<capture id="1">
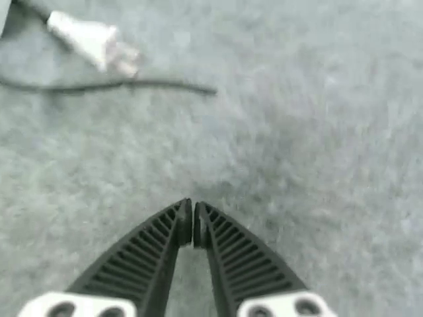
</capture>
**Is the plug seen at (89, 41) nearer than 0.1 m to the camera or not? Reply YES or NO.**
NO.

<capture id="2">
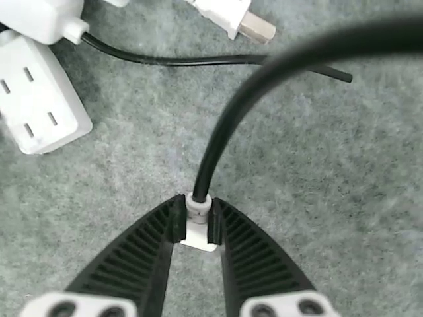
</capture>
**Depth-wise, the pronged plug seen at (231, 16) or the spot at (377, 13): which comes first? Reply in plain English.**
For the pronged plug seen at (231, 16) versus the spot at (377, 13), closer to the camera is the pronged plug seen at (231, 16).

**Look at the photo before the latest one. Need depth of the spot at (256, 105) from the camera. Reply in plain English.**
In camera coordinates, the spot at (256, 105) has a depth of 0.190 m.

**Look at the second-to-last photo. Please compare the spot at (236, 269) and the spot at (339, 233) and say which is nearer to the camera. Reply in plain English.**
Looking at the spot at (236, 269) and the spot at (339, 233), the camera sits closer to the spot at (236, 269).

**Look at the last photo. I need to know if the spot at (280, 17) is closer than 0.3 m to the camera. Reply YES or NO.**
YES.

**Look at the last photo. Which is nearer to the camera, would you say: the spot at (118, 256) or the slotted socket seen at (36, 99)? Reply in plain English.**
From the camera's viewpoint, the closer of the spot at (118, 256) and the slotted socket seen at (36, 99) is the spot at (118, 256).

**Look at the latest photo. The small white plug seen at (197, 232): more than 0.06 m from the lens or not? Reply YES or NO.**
YES.

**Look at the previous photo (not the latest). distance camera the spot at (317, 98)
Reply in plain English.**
The camera is separated from the spot at (317, 98) by 0.203 m.

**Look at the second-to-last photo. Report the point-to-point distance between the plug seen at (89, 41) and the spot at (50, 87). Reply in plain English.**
Measured in 3D, the distance from the plug seen at (89, 41) to the spot at (50, 87) is 0.033 m.

